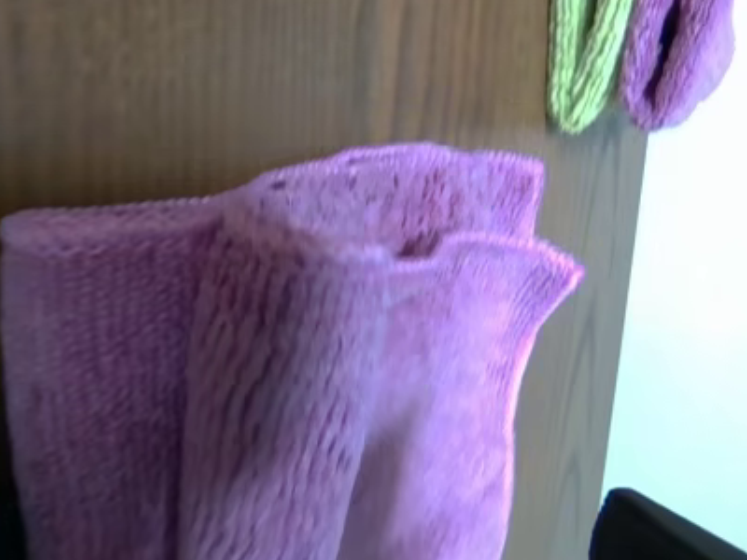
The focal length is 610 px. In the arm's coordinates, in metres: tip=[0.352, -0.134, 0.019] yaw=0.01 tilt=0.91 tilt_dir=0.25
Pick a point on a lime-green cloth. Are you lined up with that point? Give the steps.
Lime-green cloth: pixel (585, 40)
Where the gripper would land if it went straight down: (159, 446)
Error right in the picture ≈ 0.198 m
Error up in the picture ≈ 0.095 m
Picture right, in the arm's axes = (cos(yaw), sin(yaw)) = (cos(0.01), sin(0.01)) = (1.000, 0.010)
Picture up, in the arm's axes = (-sin(yaw), cos(yaw)) = (-0.010, 1.000)
Move = error right · picture right + error up · picture up = 0.198 · (1.000, 0.010) + 0.095 · (-0.010, 1.000) = (0.197, 0.097) m
Target = tip + move = (0.352, -0.134) + (0.197, 0.097) = (0.549, -0.037) m
Distance to move = √(0.197² + 0.097²) = 0.220 m
Lined up (within 0.02 m)? 0.220 ≥ 0.02, so no
